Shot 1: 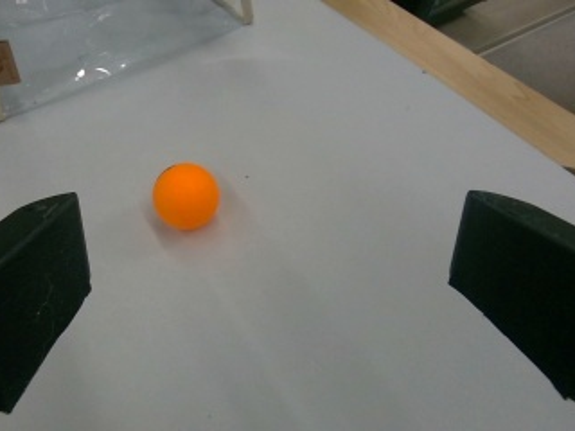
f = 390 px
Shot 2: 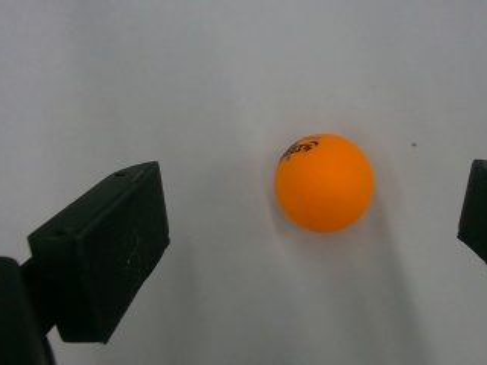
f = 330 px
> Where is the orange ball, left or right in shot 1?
left
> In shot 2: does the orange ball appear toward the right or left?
right
